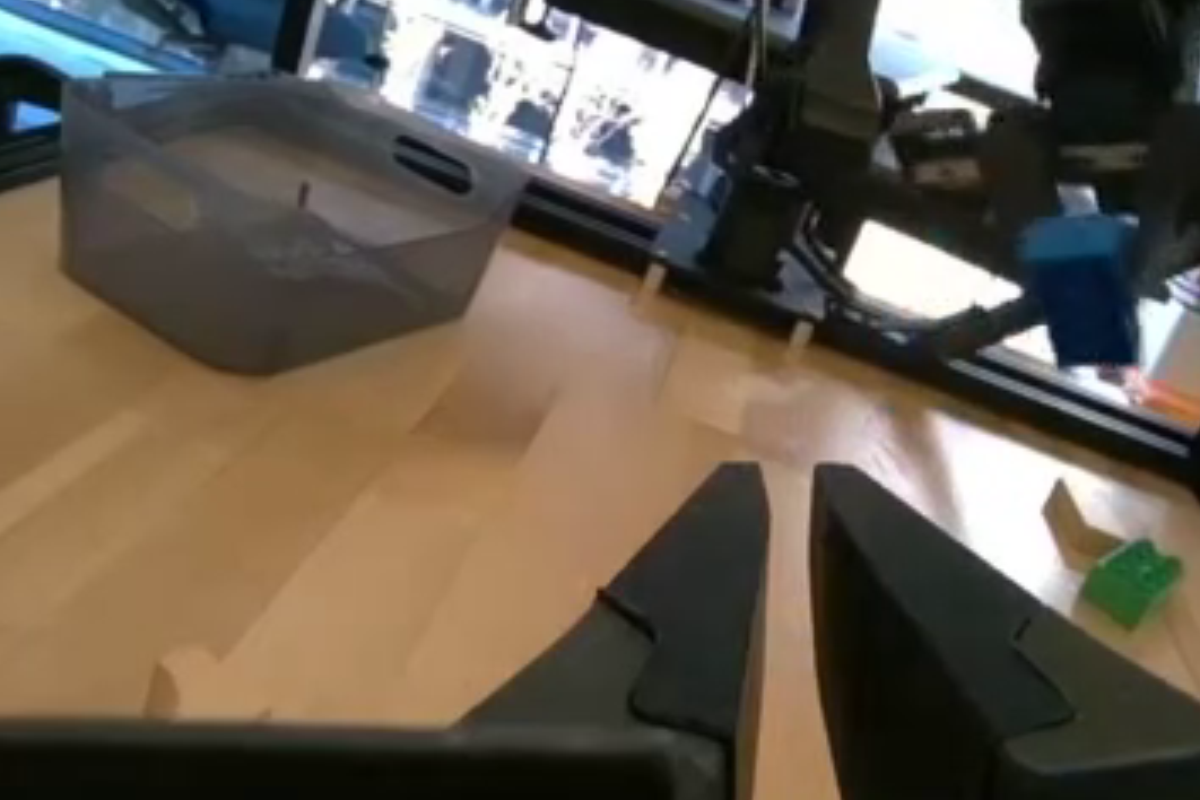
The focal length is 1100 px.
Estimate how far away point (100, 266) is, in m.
0.49
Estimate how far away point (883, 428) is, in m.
0.70
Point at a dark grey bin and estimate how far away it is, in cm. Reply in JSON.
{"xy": [283, 215], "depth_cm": 45.7}
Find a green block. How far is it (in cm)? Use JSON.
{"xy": [1133, 577], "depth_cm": 58.6}
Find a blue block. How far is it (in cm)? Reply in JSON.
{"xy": [1072, 249], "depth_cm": 40.9}
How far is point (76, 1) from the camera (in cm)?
356.5
